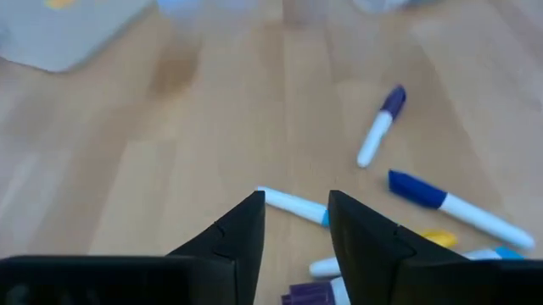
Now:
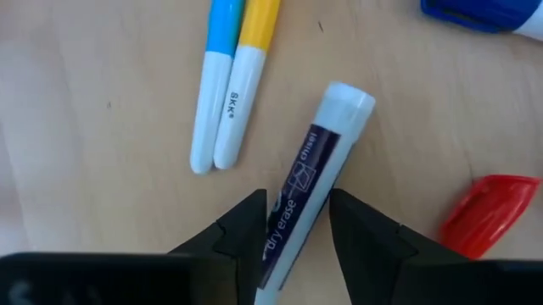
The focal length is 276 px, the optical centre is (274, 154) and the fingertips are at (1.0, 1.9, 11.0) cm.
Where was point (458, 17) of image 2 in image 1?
[408, 195]
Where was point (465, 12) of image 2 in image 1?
[411, 193]
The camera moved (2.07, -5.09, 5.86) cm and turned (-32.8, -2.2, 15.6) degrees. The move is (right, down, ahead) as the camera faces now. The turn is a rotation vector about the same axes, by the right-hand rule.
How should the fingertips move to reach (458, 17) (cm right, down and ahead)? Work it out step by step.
In image 1: (408, 195)
Lens distortion: small, but the point shifts too little to triangulate reliably
Depth ≈ 9.6 cm
Right of the camera ≈ 6.5 cm
Down from the camera ≈ -4.9 cm
Offset = (right, down, depth) - fingertips = (6.5, -4.9, 9.6) - (1.0, 1.9, 11.0) = (5.5, -6.8, -1.4) cm
Between the fingers? no
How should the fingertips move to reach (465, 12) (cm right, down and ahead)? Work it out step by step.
In image 1: (411, 193)
Lens distortion: small, but the point shifts too little to triangulate reliably
Depth ≈ 9.3 cm
Right of the camera = (x - centre x) × depth / focal length = (465 - 274) × 9.3 / 276 = 6.4 cm
Down from the camera = (y - centre y) × depth / focal length = (12 - 154) × 9.3 / 276 = -4.8 cm
Offset = (right, down, depth) - fingertips = (6.4, -4.8, 9.3) - (1.0, 1.9, 11.0) = (5.4, -6.7, -1.7) cm
Between the fingers? no
